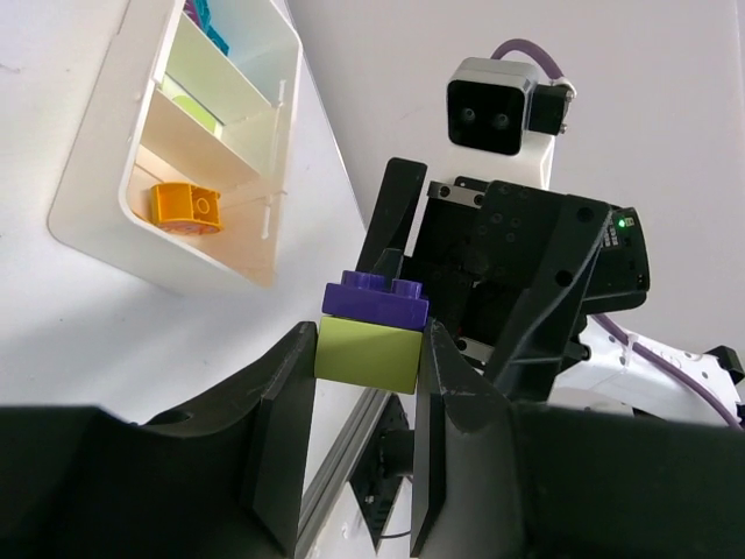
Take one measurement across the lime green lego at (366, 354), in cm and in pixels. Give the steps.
Real span ≈ 1.9 cm
Edge pixels: (362, 385), (372, 324)
Span in the image = √((372 - 362)² + (385 - 324)²) = 62 px
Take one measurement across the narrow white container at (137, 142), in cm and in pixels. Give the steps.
Real span ≈ 16.4 cm
Edge pixels: (80, 128), (288, 154)
Span in the image = √((288 - 80)² + (154 - 128)²) = 210 px
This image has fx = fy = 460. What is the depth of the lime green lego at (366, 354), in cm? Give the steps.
Depth = focal length · real span / span in the image = 460 · 1.9 / 62 = 14.1 cm
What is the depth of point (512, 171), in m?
0.250
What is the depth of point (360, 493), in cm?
58.1
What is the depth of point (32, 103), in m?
0.312
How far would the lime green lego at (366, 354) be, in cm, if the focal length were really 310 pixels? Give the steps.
Depth = focal length · real span / span in the image = 310 · 1.9 / 62 = 9.5 cm
